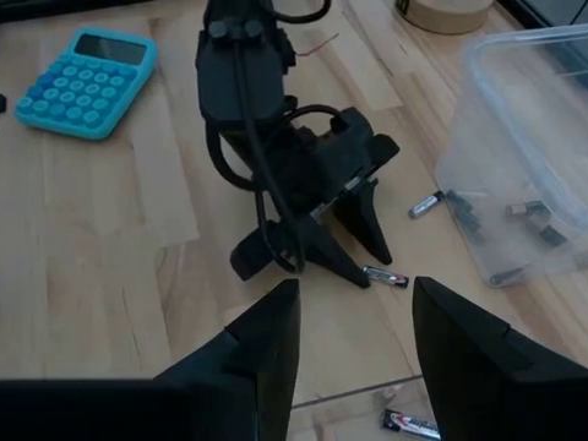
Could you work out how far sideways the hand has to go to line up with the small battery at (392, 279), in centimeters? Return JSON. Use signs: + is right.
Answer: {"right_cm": 6.0}
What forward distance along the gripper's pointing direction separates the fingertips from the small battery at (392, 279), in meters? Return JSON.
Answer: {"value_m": 0.224}
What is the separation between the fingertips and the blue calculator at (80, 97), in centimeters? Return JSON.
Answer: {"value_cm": 44.4}
